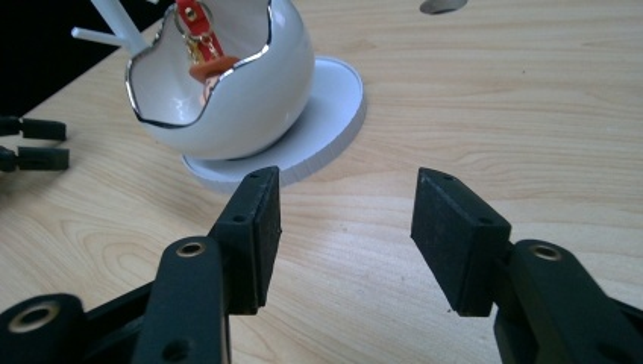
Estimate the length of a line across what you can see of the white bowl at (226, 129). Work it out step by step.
Actual size: about 13.5 cm
Edge pixels: (126, 79), (311, 79)
Size in pixels = 311 - 126 = 185 px
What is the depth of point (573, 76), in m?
0.231
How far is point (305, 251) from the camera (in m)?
0.199
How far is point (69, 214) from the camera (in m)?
0.294
